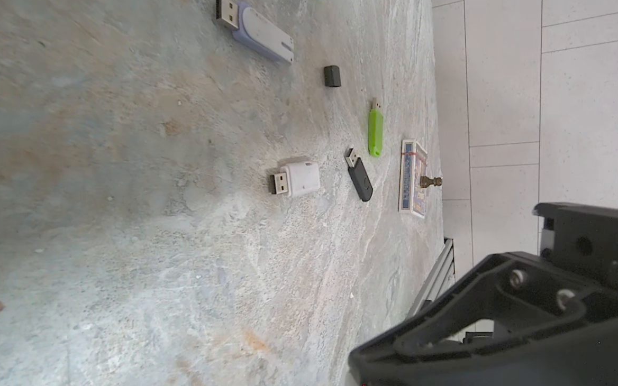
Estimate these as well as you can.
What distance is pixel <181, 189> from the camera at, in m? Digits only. 0.176
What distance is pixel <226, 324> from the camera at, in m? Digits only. 0.196
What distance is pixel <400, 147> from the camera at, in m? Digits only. 0.431
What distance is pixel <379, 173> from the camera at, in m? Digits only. 0.374
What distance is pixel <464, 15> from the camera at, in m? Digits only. 0.586
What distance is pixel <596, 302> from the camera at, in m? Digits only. 0.092
